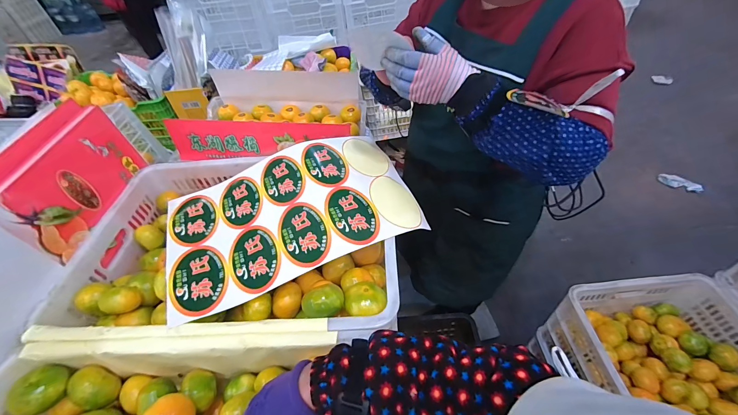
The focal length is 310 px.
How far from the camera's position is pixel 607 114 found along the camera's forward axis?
1.655 ft

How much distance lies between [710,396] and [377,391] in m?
1.031

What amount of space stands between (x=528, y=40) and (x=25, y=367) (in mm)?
967

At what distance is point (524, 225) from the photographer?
0.779 metres

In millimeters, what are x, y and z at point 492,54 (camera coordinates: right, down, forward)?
(233, -288, 586)

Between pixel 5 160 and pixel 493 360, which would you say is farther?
pixel 5 160

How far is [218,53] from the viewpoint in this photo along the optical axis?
1.157m

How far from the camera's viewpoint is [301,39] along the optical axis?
120.9 cm

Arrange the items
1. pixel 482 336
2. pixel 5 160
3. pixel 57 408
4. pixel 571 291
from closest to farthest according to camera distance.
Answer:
pixel 57 408 < pixel 5 160 < pixel 571 291 < pixel 482 336

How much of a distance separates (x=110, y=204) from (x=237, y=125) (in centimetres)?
31.6

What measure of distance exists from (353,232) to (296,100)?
0.702m

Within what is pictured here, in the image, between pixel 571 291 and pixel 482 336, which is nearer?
pixel 571 291

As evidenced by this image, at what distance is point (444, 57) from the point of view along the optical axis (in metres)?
0.491

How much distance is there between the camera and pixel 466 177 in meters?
0.730

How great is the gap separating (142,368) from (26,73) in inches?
66.43

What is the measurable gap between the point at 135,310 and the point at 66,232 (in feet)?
0.648

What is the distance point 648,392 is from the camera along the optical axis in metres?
0.760

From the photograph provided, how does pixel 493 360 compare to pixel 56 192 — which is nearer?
pixel 493 360

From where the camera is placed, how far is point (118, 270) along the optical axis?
65.5 centimetres

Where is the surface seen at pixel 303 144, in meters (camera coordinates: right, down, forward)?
(-0.145, -0.139, 0.690)

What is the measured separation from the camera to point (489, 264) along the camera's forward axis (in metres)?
0.853

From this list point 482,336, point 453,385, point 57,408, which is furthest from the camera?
point 482,336

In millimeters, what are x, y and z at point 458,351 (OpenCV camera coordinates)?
(102, 165, 355)
